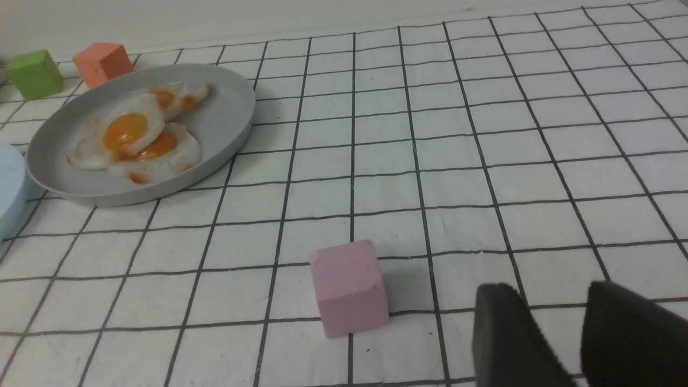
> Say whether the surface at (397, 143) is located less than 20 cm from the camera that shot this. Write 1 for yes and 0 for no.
0
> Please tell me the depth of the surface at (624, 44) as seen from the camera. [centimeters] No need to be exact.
45 cm.
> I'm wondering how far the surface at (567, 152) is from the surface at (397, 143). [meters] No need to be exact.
0.12 m.
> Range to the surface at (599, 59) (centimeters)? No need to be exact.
44 cm.
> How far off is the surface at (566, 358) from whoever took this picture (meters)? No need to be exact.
0.24 m.
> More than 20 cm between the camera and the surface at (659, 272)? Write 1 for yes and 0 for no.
1
